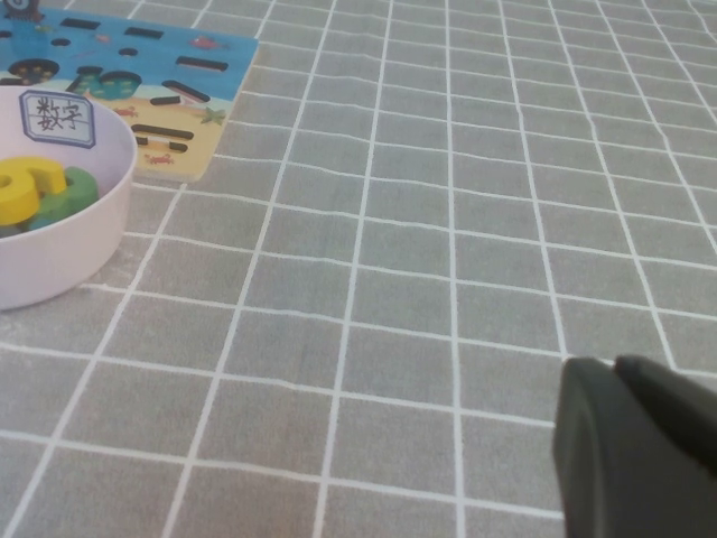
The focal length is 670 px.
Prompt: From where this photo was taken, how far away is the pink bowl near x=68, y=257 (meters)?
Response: 0.282m

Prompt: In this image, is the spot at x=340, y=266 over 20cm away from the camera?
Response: Yes

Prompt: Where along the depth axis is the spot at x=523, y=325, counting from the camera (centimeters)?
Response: 31.7cm

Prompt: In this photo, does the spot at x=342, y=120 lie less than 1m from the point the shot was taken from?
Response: Yes

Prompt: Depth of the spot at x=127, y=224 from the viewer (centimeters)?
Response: 34.2cm

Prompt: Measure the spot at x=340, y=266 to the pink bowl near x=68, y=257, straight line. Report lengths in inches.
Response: 4.9in

